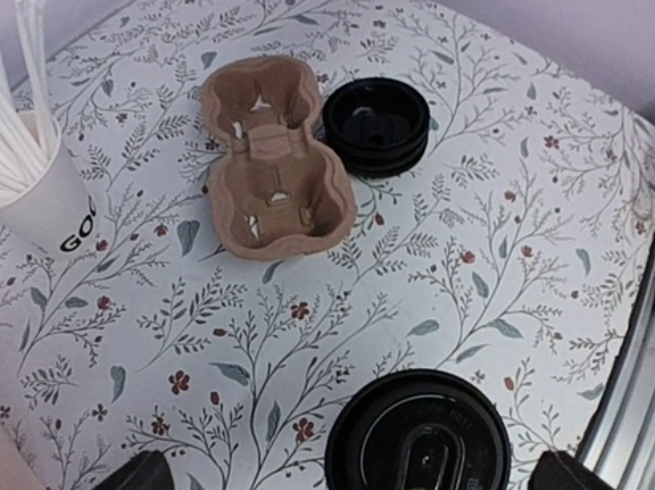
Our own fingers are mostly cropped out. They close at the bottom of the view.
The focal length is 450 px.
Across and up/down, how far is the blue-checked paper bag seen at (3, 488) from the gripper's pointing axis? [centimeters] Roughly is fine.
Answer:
left: 27 centimeters and down: 18 centimeters
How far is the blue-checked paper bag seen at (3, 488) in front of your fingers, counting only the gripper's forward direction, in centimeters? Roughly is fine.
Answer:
8 centimeters
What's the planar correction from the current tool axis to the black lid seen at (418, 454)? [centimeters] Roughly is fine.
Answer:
right: 3 centimeters and down: 7 centimeters
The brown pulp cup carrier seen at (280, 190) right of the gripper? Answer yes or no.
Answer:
no
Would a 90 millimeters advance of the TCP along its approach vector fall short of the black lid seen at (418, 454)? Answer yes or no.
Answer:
no
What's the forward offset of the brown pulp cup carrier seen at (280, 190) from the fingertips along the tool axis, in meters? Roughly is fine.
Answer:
0.29 meters
